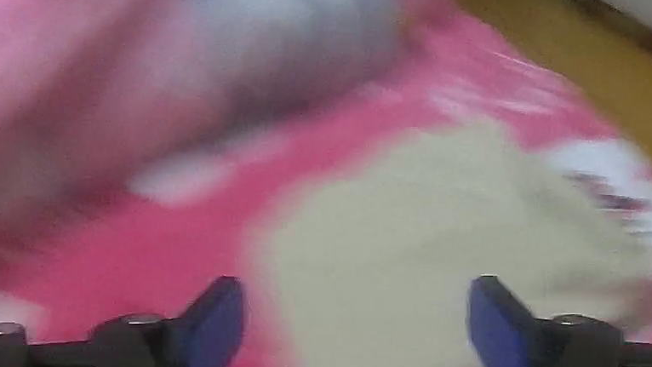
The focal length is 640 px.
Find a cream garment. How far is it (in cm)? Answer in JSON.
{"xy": [370, 260], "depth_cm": 43.7}
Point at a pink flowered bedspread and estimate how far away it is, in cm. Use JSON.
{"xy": [185, 221], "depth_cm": 64.5}
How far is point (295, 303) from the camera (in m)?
0.43
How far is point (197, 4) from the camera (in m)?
0.71
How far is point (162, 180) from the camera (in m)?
0.72
